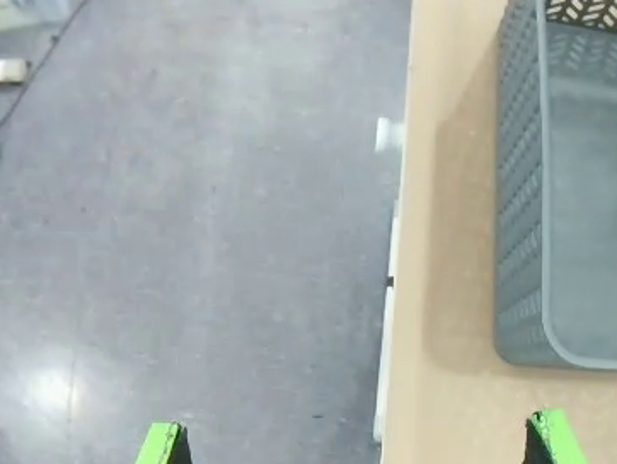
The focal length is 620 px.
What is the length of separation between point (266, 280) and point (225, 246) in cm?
11.7

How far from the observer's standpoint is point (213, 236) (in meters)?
1.336

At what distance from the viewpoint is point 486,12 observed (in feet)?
1.557

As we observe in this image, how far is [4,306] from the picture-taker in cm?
131.0

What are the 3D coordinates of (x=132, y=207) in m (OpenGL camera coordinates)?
(-0.400, 0.057, -1.362)

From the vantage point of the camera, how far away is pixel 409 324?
406 millimetres

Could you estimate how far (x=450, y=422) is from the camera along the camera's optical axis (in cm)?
38.7

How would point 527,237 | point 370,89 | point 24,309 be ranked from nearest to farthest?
point 527,237
point 24,309
point 370,89

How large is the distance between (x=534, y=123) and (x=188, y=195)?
110.8 centimetres

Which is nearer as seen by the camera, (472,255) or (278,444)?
(472,255)

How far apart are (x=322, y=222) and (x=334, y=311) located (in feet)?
0.638

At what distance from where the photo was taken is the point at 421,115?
1.469ft

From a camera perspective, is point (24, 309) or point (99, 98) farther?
point (99, 98)

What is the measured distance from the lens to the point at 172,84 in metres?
1.445

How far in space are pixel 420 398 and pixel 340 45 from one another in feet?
3.974

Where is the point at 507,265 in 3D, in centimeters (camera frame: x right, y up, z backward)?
(12.7, -2.1, -38.1)

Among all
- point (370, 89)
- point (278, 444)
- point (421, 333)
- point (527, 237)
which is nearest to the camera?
point (527, 237)

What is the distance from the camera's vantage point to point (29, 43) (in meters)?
1.510

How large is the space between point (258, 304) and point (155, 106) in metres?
0.537

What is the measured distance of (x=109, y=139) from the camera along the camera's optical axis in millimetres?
1414

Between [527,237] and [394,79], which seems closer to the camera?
[527,237]

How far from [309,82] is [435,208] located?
106.5cm

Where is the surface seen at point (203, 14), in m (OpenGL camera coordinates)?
(-0.277, 0.551, -1.502)
